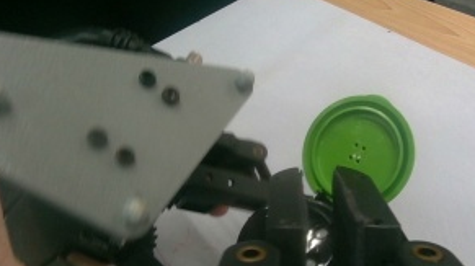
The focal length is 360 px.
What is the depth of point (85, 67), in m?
0.062
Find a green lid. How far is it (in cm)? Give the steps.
Pixel: (359, 146)
Edges: (305, 138), (414, 152)
Apparent size = √((414 − 305)² + (152 − 138)²) = 110 px
Actual size ≈ 3.8 cm
Distance = focal length × actual size ÷ apparent size = 360 × 3.8 ÷ 110 = 12.4 cm
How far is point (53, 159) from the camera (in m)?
0.059
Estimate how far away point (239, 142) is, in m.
0.165
